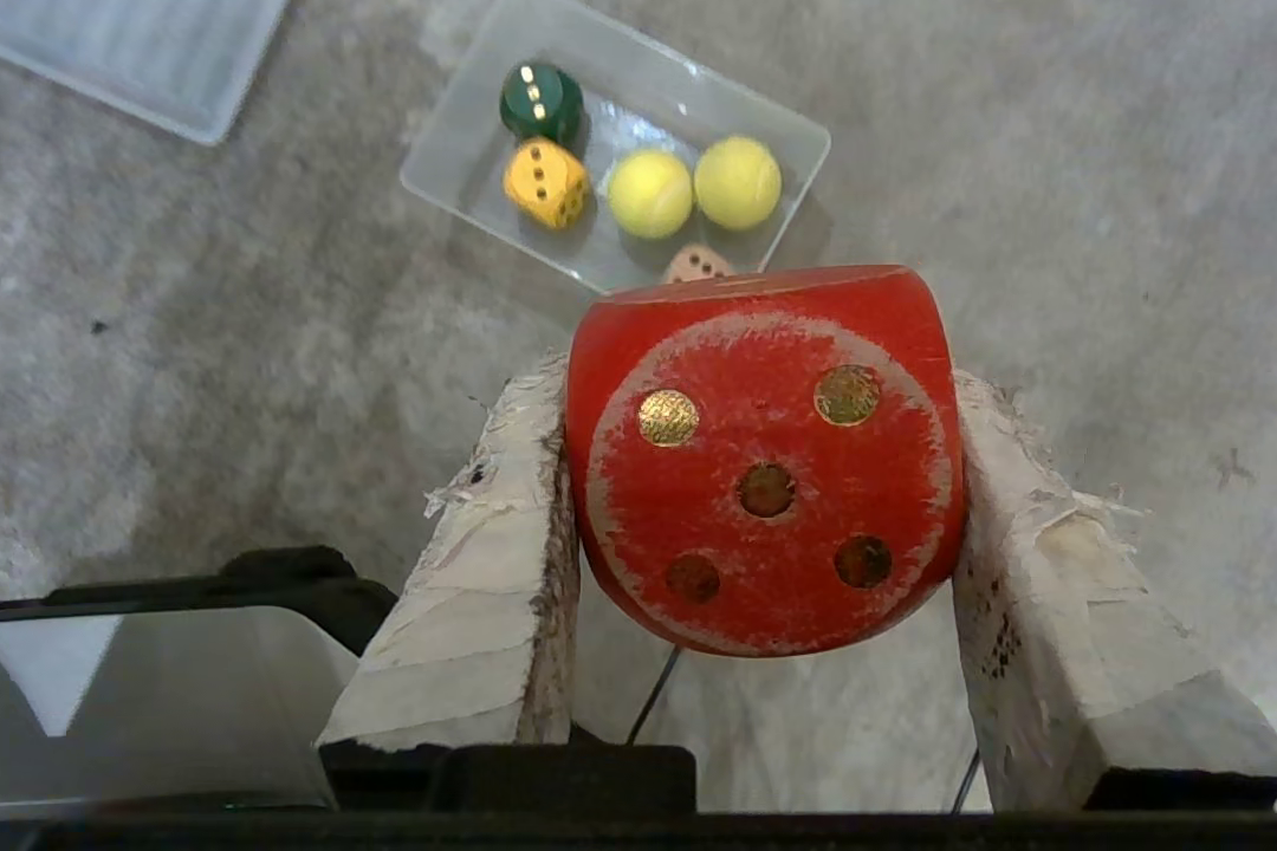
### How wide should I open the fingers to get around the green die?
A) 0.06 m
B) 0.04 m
A) 0.06 m

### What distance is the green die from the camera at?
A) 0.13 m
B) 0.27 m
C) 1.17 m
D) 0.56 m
D) 0.56 m

